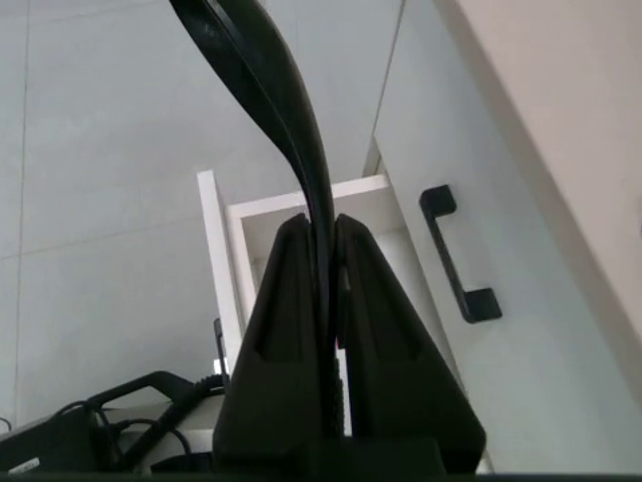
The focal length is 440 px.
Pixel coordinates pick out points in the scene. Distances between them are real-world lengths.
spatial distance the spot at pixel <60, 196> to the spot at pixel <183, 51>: 51.5 centimeters.
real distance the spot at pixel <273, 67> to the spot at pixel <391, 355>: 6.6 centimeters.
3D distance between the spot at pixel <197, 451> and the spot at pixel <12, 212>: 78.9 centimeters.
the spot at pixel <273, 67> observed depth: 9.6 centimeters.
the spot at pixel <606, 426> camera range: 20.7 centimeters.
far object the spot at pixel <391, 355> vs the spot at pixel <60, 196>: The spot at pixel <60, 196>.
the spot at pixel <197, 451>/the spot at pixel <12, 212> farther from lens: The spot at pixel <12, 212>.
